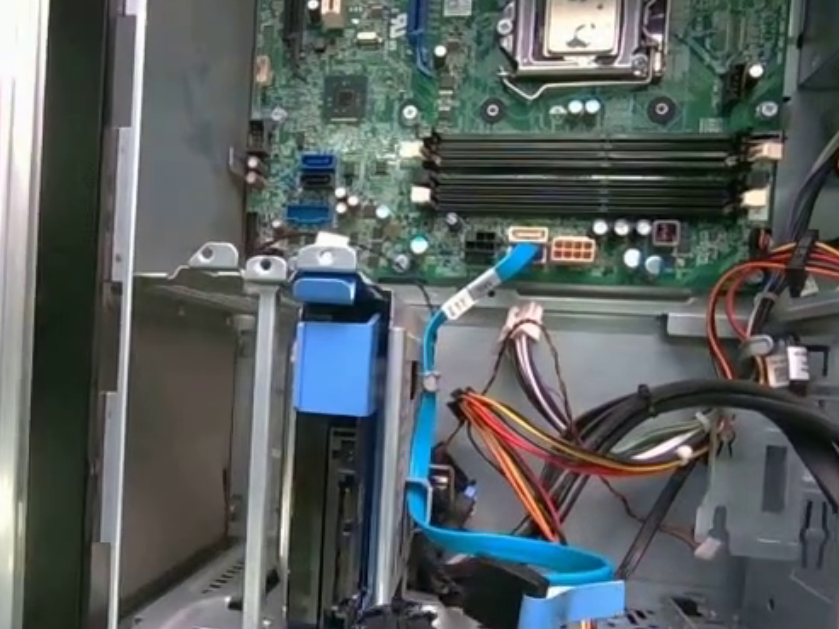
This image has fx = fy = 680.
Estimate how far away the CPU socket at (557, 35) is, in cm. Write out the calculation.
Actual span ≈ 7.5 cm
Edges: (499, 35), (666, 35)
Apparent span = 666 − 499 = 167 px
Distance from the camera = focal length × actual span / apparent span = 680 × 7.5 / 167 = 30.5 cm
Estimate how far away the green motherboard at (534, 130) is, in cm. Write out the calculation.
Actual span ≈ 24.4 cm
Edges: (251, 130), (778, 130)
Apparent span = 778 − 251 = 527 px
Distance from the camera = focal length × actual span / apparent span = 680 × 24.4 / 527 = 31.5 cm
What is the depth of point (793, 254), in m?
0.263
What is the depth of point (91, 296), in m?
0.192
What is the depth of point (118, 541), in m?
0.199
